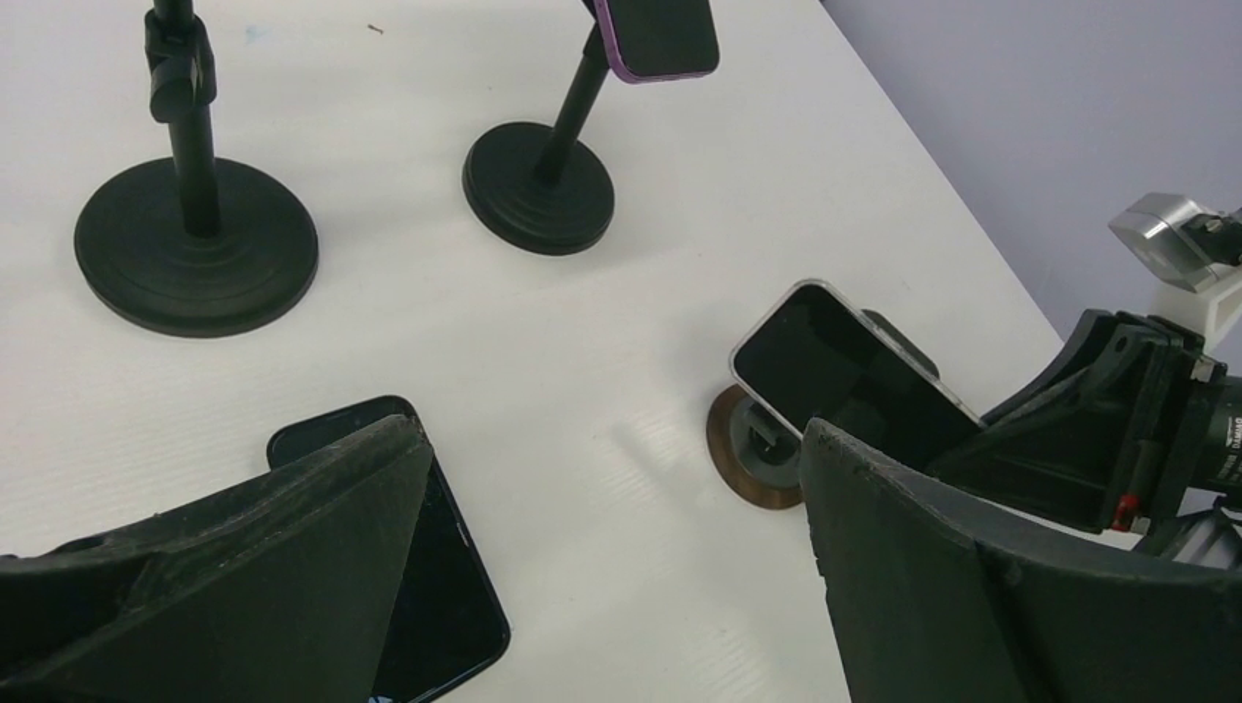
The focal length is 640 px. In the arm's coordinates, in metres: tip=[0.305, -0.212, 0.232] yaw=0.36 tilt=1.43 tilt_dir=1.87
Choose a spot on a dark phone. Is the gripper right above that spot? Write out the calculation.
Dark phone: pixel (445, 640)
Spot straight below the gripper: (458, 587)
Offset right in the picture ≈ -0.002 m
Offset up in the picture ≈ -0.025 m
Picture right, in the arm's axes = (cos(yaw), sin(yaw)) = (cos(0.36), sin(0.36)) = (0.936, 0.352)
Picture up, in the arm's axes = (-sin(yaw), cos(yaw)) = (-0.352, 0.936)
Move = offset right × picture right + offset up × picture up = -0.002 × (0.936, 0.352) + (-0.025) × (-0.352, 0.936) = (0.007, -0.024) m
New position = tip + move = (0.305, -0.212) + (0.007, -0.024) = (0.312, -0.236) m
Length of the move = √(0.007² + (-0.024)²) = 0.025 m
Lined up (within 0.02 m)? 0.025 ≥ 0.02, so no
